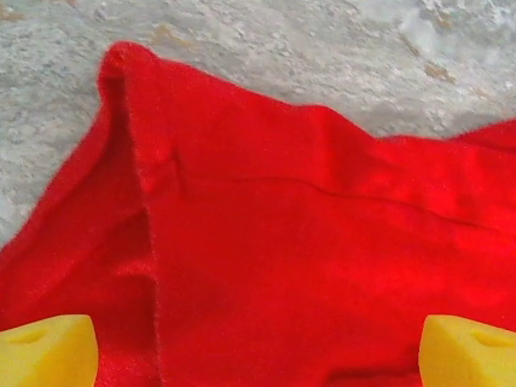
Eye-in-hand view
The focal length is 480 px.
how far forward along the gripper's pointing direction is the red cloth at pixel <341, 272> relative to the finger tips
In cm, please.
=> ~5.3 cm
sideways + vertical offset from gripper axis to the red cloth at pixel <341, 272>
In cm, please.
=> Right by 2.7 cm, then down by 2.5 cm
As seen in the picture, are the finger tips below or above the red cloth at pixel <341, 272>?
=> Below
